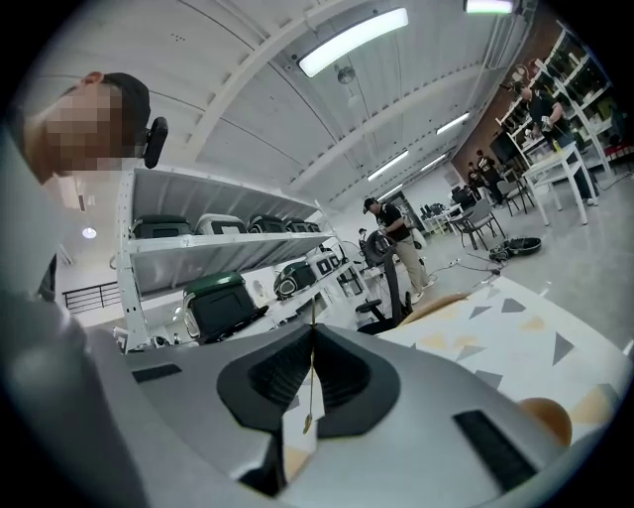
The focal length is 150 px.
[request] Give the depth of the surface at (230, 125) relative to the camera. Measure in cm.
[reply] 122.6cm.
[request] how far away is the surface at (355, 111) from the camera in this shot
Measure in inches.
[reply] 70.9in.
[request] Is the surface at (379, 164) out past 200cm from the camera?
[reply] Yes.
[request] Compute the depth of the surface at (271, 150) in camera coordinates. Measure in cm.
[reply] 188.6cm.
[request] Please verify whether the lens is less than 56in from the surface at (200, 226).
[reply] Yes.
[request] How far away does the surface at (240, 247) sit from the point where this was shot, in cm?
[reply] 82.8cm.
